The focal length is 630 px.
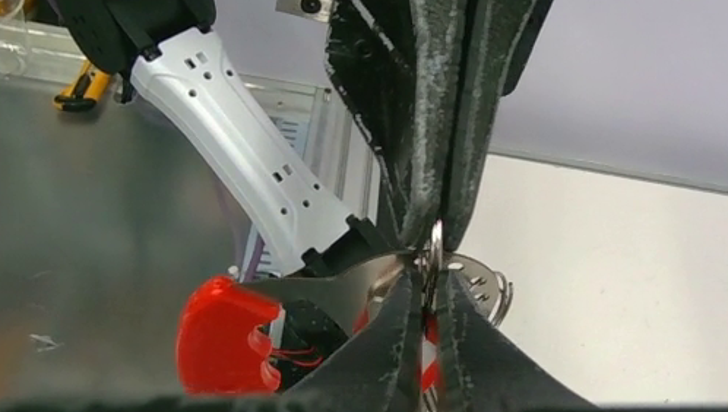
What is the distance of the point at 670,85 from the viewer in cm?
71.9

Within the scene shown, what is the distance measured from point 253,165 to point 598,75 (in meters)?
0.445

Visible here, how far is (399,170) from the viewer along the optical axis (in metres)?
0.150

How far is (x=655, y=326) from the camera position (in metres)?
0.659

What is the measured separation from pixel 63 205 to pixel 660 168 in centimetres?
72.7

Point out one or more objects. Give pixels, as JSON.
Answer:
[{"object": "thin keyring", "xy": [434, 238]}]

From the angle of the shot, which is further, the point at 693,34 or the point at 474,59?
the point at 693,34

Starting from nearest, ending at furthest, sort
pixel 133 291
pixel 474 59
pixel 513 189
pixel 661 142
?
pixel 474 59 < pixel 133 291 < pixel 513 189 < pixel 661 142

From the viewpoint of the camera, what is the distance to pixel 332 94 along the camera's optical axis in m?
0.789

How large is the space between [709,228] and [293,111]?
53.8 cm

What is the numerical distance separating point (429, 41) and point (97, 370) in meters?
0.518

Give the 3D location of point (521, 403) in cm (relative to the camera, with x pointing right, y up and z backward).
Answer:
(1.8, -2.3, -7.2)

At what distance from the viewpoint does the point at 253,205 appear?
50.0cm

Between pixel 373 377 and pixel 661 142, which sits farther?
pixel 661 142

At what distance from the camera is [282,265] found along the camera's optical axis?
51.3 cm

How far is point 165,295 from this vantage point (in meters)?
0.606

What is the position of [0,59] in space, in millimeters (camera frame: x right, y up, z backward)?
(-397, 162, -739)

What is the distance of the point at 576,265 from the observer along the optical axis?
0.691 m
